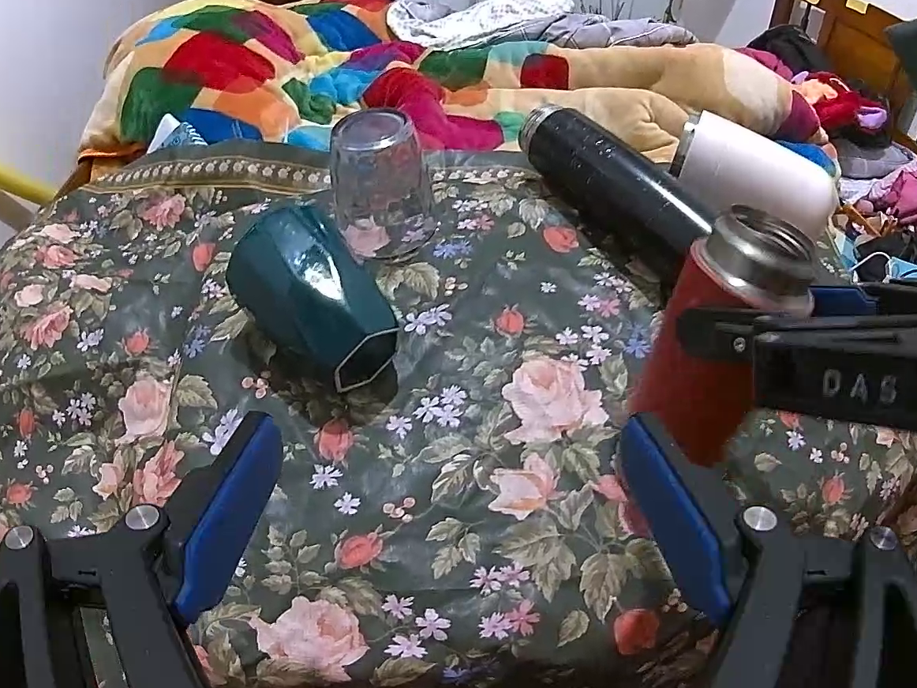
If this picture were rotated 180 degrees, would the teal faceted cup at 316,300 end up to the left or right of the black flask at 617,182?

right

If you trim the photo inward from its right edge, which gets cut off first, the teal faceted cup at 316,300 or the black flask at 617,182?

the black flask

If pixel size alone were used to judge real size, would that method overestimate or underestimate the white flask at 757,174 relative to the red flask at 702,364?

underestimate

